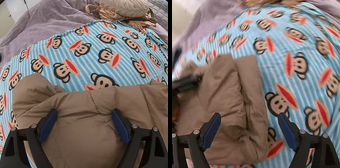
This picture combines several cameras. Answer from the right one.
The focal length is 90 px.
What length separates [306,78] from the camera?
200 millimetres

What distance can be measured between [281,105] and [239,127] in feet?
0.357

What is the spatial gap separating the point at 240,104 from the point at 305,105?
0.494ft

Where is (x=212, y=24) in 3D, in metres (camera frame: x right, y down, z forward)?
(-0.295, -0.432, 0.460)

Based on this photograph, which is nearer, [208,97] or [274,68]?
[208,97]

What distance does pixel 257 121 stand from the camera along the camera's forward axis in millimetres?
156

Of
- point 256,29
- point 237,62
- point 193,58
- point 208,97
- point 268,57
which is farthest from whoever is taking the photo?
point 193,58

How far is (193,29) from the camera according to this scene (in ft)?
1.910

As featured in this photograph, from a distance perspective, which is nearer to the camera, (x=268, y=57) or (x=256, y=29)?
(x=268, y=57)

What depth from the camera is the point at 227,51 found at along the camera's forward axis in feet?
1.027

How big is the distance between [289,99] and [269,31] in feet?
0.788

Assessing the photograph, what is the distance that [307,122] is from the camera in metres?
0.169

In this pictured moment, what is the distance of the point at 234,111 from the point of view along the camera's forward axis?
0.150 meters

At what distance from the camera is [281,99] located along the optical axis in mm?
204

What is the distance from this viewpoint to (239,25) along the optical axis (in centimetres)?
35.3

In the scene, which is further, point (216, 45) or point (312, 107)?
point (216, 45)

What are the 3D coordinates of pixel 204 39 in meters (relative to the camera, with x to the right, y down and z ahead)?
(-0.295, -0.273, 0.410)

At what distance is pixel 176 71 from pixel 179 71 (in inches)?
2.65

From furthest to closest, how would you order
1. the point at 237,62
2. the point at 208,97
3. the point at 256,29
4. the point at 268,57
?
the point at 256,29 → the point at 268,57 → the point at 237,62 → the point at 208,97

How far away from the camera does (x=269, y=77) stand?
8.99 inches

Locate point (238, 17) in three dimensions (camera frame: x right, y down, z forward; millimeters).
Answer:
(-89, -375, 380)

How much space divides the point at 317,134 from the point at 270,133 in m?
0.122

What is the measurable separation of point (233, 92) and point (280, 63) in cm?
14.7
